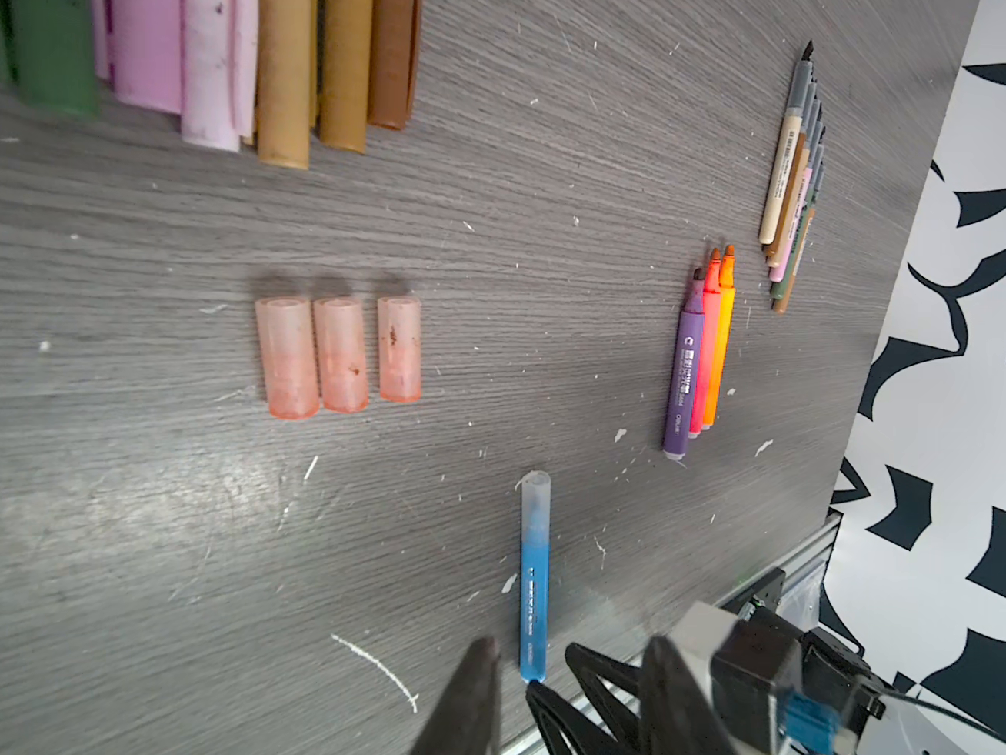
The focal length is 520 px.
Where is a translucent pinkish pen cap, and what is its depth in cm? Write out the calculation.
Position in the image: (284, 318)
Edge pixels: (281, 297), (296, 418)
Size in the image = √((296 − 281)² + (418 − 297)²) = 122 px
Actual size ≈ 3.7 cm
Depth = focal length × actual size ÷ size in the image = 520 × 3.7 ÷ 122 = 15.8 cm
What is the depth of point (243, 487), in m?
0.18
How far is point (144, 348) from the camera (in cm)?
14.8
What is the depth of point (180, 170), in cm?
14.3
